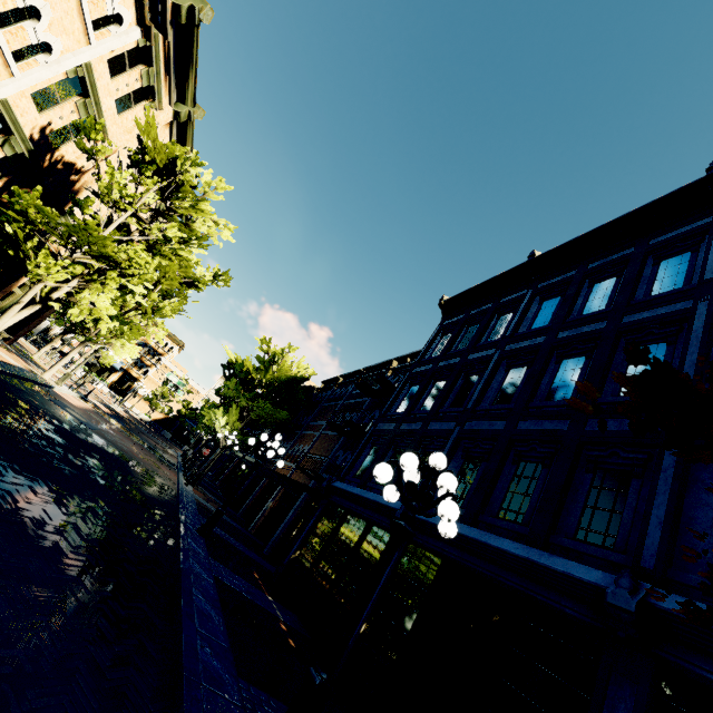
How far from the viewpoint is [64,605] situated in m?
3.90

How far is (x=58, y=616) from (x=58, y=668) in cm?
76

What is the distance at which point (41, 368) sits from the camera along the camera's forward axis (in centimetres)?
2230

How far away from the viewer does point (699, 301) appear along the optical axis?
6992 millimetres

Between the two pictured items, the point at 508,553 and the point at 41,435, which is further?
the point at 41,435

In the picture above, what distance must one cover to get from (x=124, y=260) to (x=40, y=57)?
5.83 meters

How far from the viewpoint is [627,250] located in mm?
10023

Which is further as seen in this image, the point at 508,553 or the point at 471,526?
the point at 471,526

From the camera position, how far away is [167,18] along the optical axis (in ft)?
39.7

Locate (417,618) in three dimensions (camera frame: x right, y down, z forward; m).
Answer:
(1.15, 4.98, 6.77)

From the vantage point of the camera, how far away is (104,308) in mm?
13523

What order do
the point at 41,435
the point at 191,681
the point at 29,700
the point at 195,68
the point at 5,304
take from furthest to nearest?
the point at 5,304, the point at 195,68, the point at 41,435, the point at 191,681, the point at 29,700

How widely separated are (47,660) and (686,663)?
6297 mm

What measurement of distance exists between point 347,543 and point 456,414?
4.93m

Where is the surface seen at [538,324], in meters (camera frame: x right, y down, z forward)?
(5.62, -0.98, 11.00)

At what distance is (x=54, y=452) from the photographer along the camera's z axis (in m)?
8.66

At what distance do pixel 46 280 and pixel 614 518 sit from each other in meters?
17.0

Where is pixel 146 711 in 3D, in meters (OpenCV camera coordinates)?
(-1.97, 3.33, 3.35)

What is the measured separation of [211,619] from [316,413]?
20.9 m

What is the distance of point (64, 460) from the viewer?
863 centimetres

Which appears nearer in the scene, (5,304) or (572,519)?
(572,519)

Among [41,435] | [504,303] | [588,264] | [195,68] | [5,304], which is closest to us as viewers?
[41,435]

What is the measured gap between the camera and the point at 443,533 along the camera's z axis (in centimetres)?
473
